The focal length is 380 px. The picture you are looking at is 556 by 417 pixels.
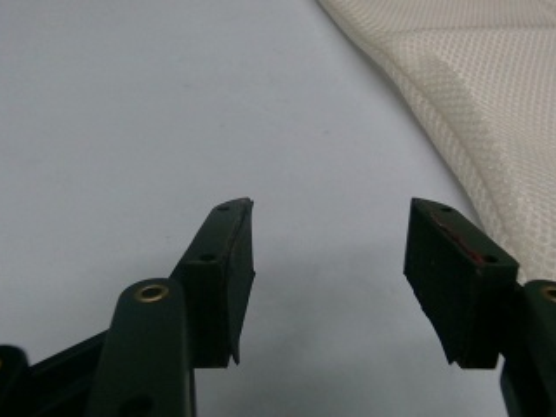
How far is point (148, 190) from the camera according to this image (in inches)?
6.44

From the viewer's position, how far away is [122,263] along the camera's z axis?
141 mm

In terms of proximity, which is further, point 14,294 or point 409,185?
point 409,185

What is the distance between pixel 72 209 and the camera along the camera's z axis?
0.155 m

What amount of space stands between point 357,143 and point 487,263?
127 millimetres

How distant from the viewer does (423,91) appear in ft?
0.665

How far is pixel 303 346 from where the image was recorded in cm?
12.7

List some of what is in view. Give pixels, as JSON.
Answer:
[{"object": "cream mesh laundry bag", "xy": [551, 131]}]

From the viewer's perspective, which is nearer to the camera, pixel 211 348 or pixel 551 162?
pixel 211 348

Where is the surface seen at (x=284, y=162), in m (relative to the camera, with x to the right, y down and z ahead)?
(0.003, -0.022, 0.179)

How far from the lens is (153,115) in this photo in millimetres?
192

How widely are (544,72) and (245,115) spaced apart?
17.8cm

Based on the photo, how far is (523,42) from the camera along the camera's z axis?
222mm

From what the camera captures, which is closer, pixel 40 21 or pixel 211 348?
pixel 211 348

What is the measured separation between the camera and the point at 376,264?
0.148m

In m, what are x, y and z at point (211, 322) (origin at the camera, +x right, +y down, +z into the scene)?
(-0.013, 0.022, 0.075)

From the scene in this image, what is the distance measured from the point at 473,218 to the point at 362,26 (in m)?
0.156

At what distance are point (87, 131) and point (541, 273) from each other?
0.208 metres
